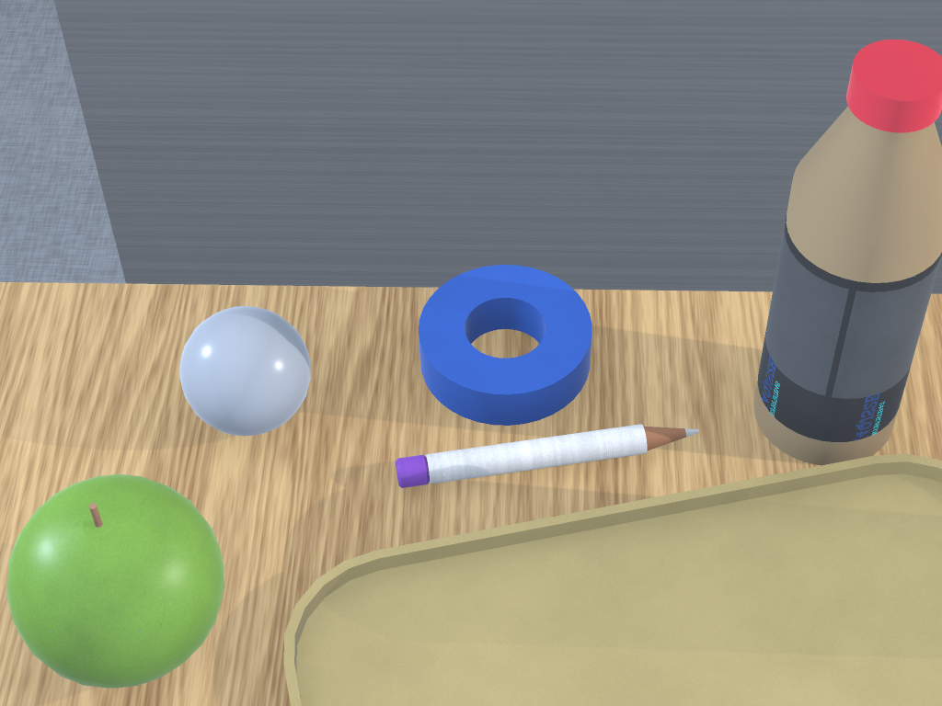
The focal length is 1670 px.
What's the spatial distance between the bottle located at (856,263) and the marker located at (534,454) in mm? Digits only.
146
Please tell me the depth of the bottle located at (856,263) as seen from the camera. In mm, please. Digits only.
553
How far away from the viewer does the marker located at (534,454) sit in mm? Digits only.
629
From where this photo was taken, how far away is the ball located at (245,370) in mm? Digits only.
614
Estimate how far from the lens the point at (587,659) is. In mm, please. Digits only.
579
